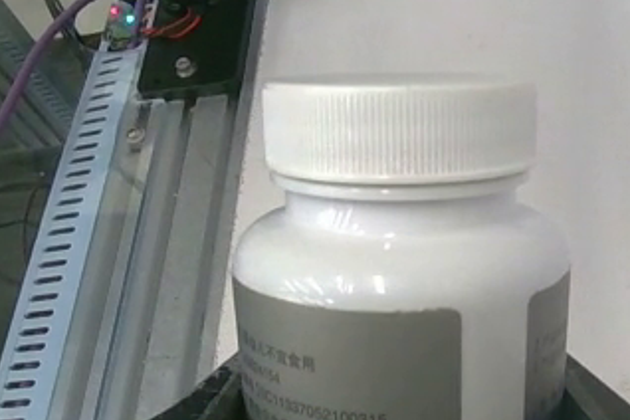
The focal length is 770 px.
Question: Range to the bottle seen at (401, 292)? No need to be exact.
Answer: about 9 cm

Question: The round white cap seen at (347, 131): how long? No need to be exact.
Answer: about 4 cm

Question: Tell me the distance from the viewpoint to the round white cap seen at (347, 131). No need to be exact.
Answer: about 9 cm

